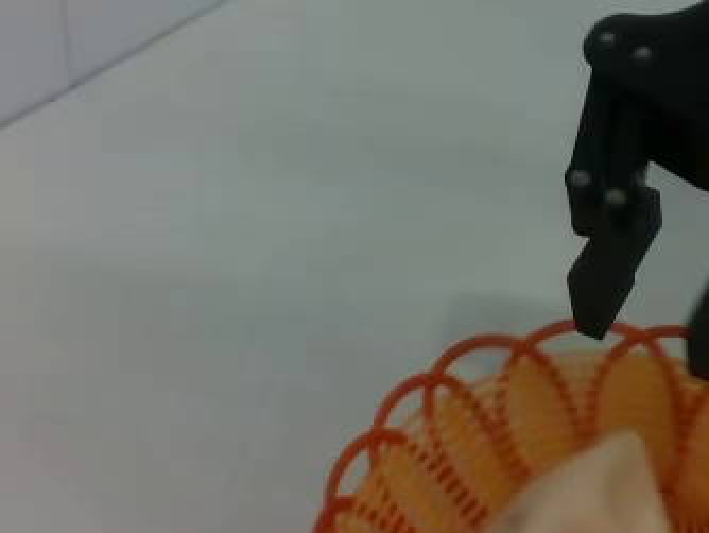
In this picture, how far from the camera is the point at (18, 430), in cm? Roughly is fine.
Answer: approximately 45 cm
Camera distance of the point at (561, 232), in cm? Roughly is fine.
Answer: approximately 59 cm
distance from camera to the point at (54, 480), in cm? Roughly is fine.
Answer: approximately 42 cm
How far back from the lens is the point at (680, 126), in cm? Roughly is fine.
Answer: approximately 32 cm
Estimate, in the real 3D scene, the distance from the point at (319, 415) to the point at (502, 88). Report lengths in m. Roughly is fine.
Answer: approximately 0.34 m
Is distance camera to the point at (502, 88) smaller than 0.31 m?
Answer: no
